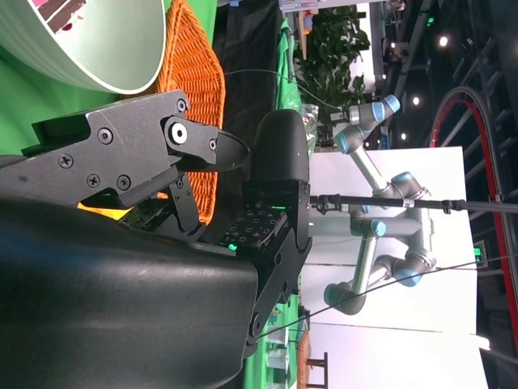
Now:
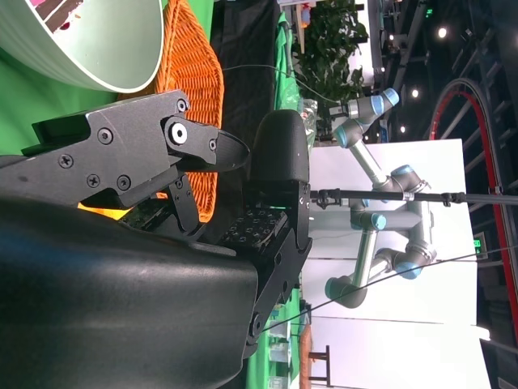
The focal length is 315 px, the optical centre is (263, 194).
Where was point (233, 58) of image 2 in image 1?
[235, 63]
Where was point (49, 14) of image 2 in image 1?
[52, 14]
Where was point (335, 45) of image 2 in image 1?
[337, 52]
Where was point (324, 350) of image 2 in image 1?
[322, 357]
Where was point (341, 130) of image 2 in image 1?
[342, 135]
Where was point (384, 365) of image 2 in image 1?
[382, 373]
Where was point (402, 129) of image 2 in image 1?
[403, 136]
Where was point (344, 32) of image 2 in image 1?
[346, 39]
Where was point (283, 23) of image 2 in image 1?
[286, 29]
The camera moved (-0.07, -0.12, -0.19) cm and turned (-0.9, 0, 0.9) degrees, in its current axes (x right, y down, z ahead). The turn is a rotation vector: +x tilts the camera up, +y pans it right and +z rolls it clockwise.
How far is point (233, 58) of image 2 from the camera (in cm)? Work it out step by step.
Same point in image 1: (235, 63)
Lens distortion: small
Without the rotation = (235, 63) rotated by (0.9, 0, -0.9) degrees = (233, 58)
Disparity in x = 233 - 233 = 0 px, too small to triangulate
Depth ≈ 108.9 cm
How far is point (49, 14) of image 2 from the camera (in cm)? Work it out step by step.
Same point in image 1: (52, 14)
Lens distortion: small
Without the rotation = (52, 14) rotated by (0.9, 0, -0.9) degrees = (47, 11)
Disparity in y = 11 - 14 = -3 px, too small to triangulate
Depth ≈ 27.0 cm
